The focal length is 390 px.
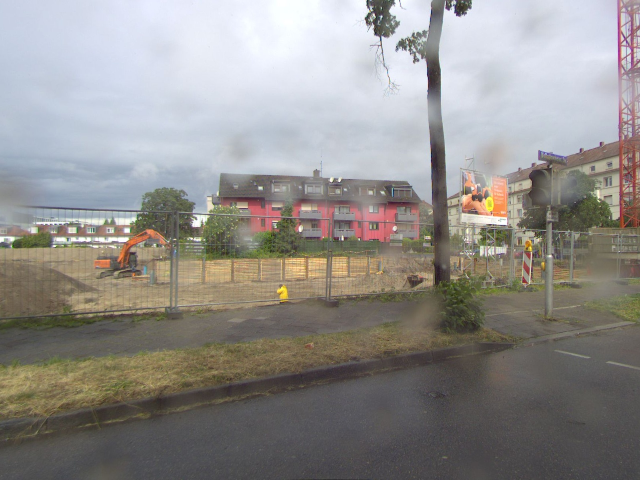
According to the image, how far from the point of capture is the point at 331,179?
70.5 meters

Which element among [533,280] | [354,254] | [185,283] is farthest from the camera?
[354,254]

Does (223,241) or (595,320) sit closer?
(595,320)

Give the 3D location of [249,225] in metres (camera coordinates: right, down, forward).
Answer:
(-11.10, -2.13, 62.25)

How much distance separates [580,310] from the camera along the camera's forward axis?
8867mm

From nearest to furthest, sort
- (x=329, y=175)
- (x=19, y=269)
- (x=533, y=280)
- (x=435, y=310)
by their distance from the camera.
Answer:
(x=435, y=310)
(x=533, y=280)
(x=19, y=269)
(x=329, y=175)

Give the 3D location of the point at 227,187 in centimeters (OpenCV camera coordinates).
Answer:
(-1456, -797, 6227)

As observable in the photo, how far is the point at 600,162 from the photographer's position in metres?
65.5

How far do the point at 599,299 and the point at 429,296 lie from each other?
604cm

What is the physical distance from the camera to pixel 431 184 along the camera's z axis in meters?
6.79

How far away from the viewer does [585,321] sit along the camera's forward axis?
311 inches

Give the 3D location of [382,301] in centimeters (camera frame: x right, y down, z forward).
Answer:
(150, 143, 944)

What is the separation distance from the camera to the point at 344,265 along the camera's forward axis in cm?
5018

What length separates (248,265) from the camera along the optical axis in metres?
44.2

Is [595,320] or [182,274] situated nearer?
[595,320]

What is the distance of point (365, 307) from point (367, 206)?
191 feet

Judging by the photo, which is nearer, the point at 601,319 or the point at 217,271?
the point at 601,319

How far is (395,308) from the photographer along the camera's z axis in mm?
8479

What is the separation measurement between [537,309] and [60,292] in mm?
30966

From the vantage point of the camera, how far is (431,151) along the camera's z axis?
6843 millimetres

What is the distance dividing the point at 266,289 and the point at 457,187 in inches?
836

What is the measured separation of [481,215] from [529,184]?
7.87m

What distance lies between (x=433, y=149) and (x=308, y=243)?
4577cm
